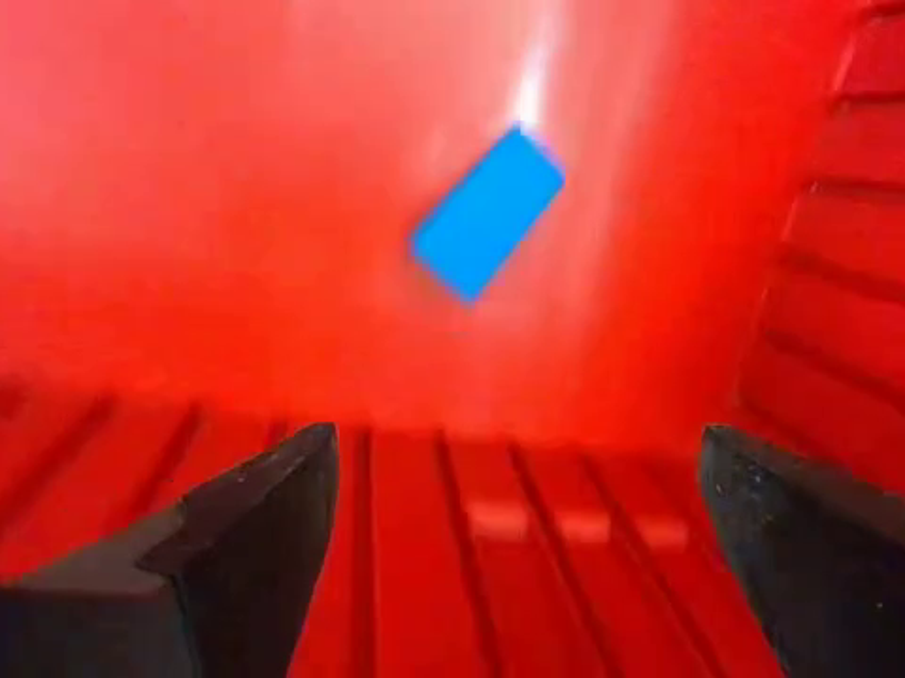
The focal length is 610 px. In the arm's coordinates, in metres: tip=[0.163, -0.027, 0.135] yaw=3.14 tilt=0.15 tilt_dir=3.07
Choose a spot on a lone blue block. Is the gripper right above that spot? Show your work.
Lone blue block: pixel (489, 213)
Going straight down, the gripper lands at: (441, 275)
Error right in the image ≈ 0.018 m
Error up in the image ≈ 0.022 m
Image right, in the arm's axes = (cos(yaw), sin(yaw)) = (cos(3.14), sin(3.14)) = (-1.000, 0.002)
Image up, in the arm's axes = (-sin(yaw), cos(yaw)) = (-0.002, -1.000)
Move = error right * image right + error up * image up = 0.018 * (-1.000, 0.002) + 0.022 * (-0.002, -1.000) = (-0.018, -0.022) m
Target = tip + move = (0.163, -0.027) + (-0.018, -0.022) = (0.145, -0.049) m
Distance to move = sqrt((-0.018)^2 + (-0.022)^2) = 0.028 m
Lined up (within 0.02 m)? 0.028 >= 0.02, so no
